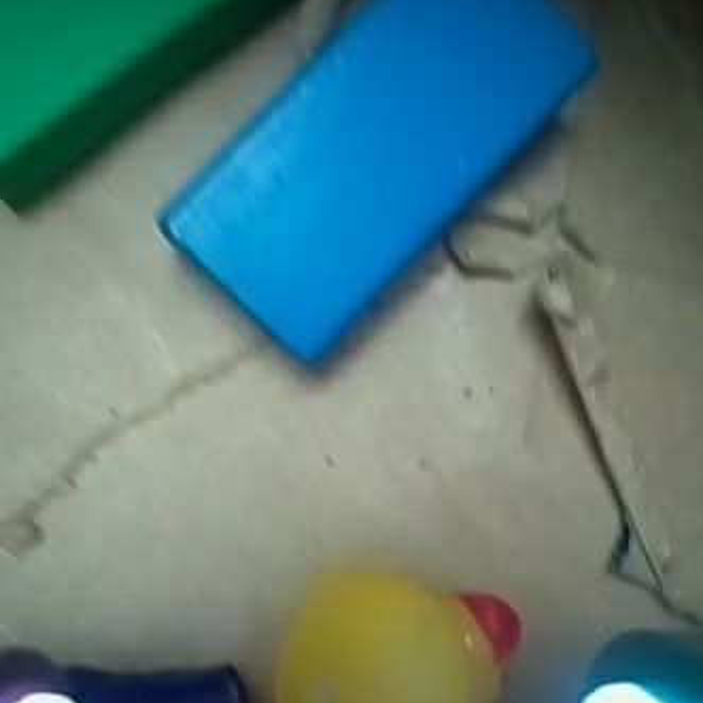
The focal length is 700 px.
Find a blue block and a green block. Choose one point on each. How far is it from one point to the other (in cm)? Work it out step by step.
Blue block: pixel (393, 128), depth ≈ 9.3 cm
Green block: pixel (58, 35), depth ≈ 9.7 cm
Gap in the image plane ≈ 5.0 cm
Depth gap = 9.7 - 9.3 = 0.4 cm
Total distance = √(gap in the image plane² + depth gap²) = √(5.0² + 0.4²) = 5.0 cm
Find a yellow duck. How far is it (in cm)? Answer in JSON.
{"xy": [389, 665], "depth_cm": 8.5}
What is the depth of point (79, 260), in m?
0.107
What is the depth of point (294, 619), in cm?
10.3
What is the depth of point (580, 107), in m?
0.113
